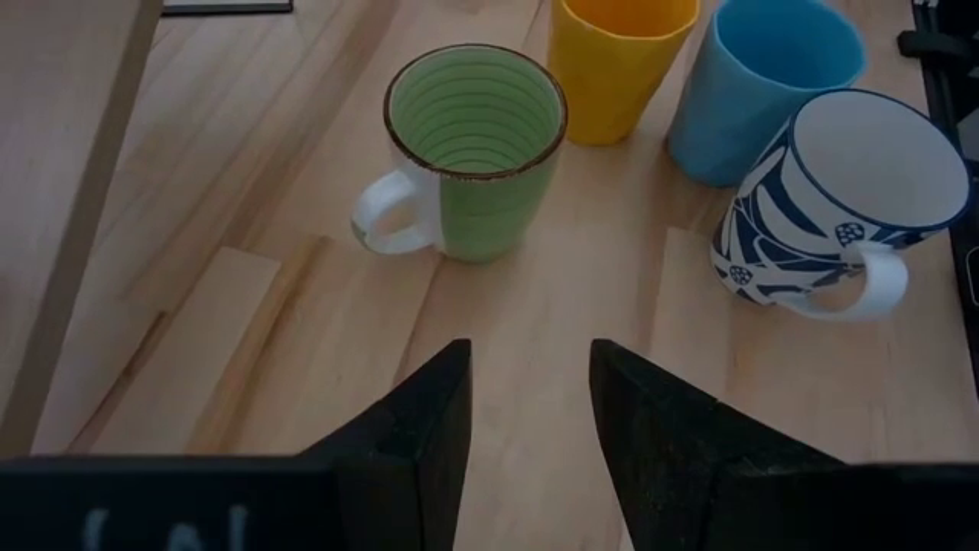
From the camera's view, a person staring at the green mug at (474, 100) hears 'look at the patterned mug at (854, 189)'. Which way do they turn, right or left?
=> Right
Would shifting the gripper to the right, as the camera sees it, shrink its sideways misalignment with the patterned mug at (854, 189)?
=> Yes
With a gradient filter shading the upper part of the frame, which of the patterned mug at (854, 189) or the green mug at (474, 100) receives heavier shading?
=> The green mug
